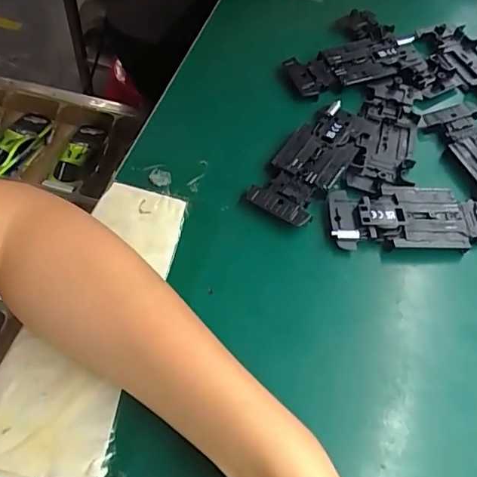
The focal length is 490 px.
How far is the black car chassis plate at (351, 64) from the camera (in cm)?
43.6
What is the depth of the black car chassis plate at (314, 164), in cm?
36.7
